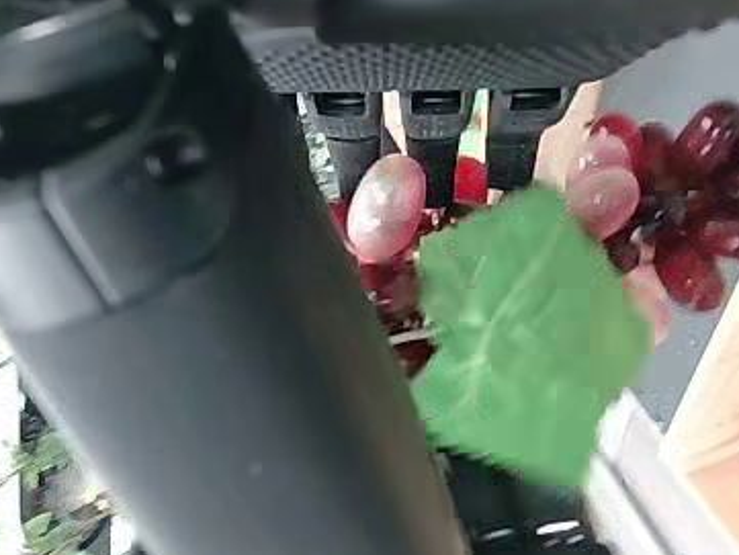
Tell me how far into the scene pixel <549, 99> sits, measured from the camera. Roughly is fine.
About 4 inches

Tell me how far into the scene pixel <406, 252> sits, measured from the camera. Roughly is fine.
About 6 inches

Tell me how far into the scene pixel <676, 9> sits, measured from the camera. Roughly is fine.
About 2 inches

Tell me how far into the scene pixel <498, 273> sits, measured from the camera. Roughly is fine.
About 6 inches

Tell me how far into the scene pixel <666, 209> sits, measured from the camera. Roughly is fine.
About 6 inches

How far apart are pixel <498, 273> and pixel <394, 504> in real space, point to point? Roughly is fine.
About 3 inches

